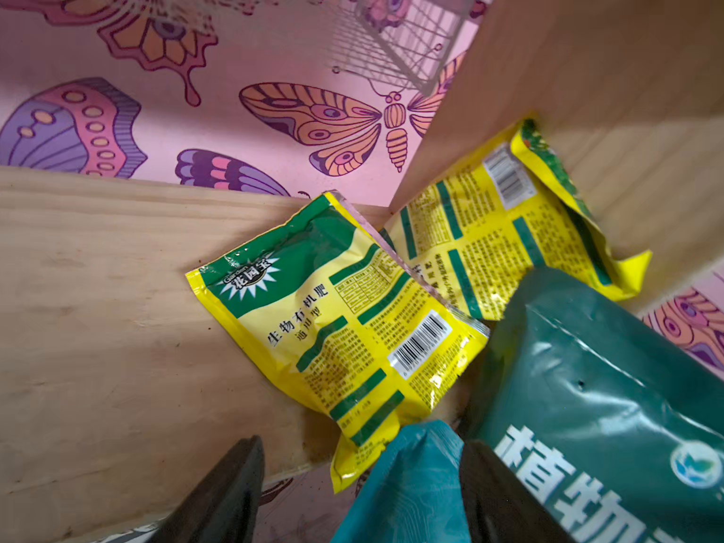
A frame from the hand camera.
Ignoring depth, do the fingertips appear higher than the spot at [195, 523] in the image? Yes.
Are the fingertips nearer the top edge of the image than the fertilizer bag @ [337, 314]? No.
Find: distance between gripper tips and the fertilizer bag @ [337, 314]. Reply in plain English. 0.083m in a straight line.
